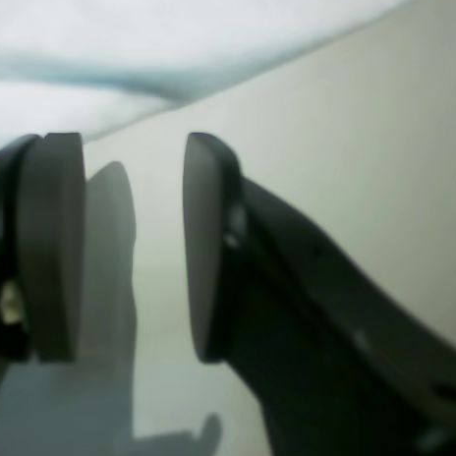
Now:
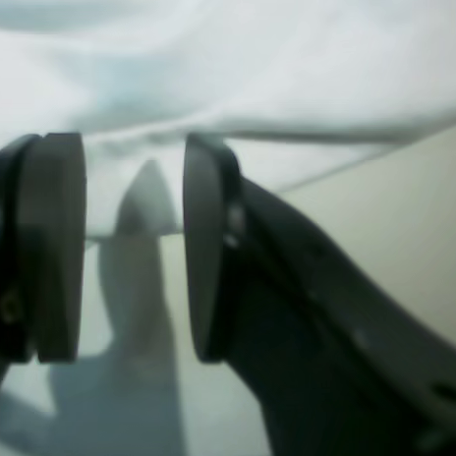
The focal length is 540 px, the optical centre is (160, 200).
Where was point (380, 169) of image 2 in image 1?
hidden
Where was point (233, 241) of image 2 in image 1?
on the gripper
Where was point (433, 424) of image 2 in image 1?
on the gripper
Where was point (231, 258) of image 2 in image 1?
on the gripper
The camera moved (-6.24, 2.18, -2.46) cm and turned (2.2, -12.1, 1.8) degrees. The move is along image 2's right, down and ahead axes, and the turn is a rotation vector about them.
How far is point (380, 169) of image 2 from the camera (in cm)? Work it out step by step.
Same point in image 1: hidden, so can't triangulate
Estimated depth: about 15.6 cm
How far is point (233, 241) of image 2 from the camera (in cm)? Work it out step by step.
Same point in image 1: it moves with the camera, so can't triangulate
Estimated depth: about 8.3 cm
